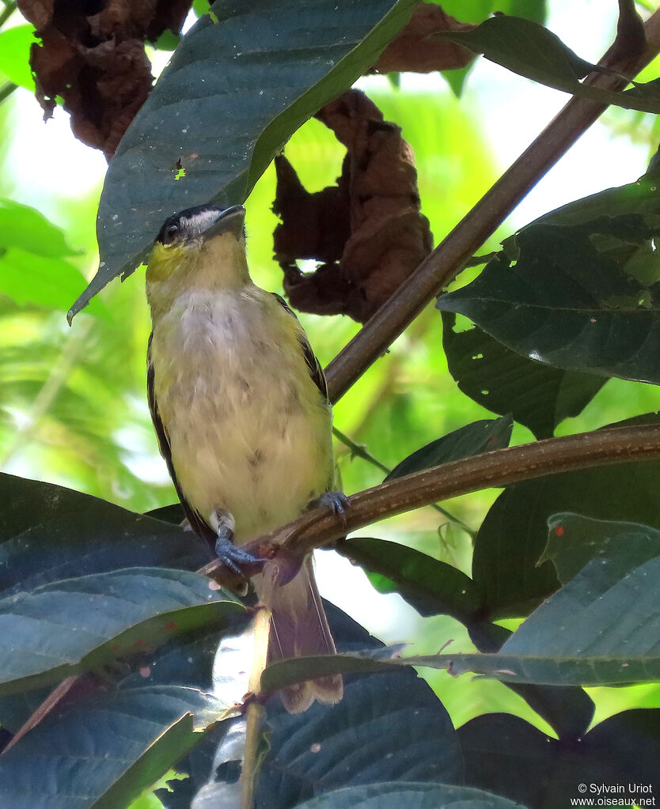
Say how far the green leaf at (515, 380) is from the dry brown leaf at (352, 217).

7.7 cm.

Estimate the camera's range to the dry brown leaf at (352, 217).

43.3 cm.

I'd like the distance from the camera to the green leaf at (515, 380).

39.8 cm.

how far pixel (95, 473) from pixel (228, 378)

16.3 cm.

At what distance from the camera does pixel (228, 378) appear?

45.2 cm.

how far away is pixel (85, 594) from the camera in this shot

29.5 cm.

the camera and pixel (451, 126) less than 75 cm apart? Reply YES or NO.

YES.

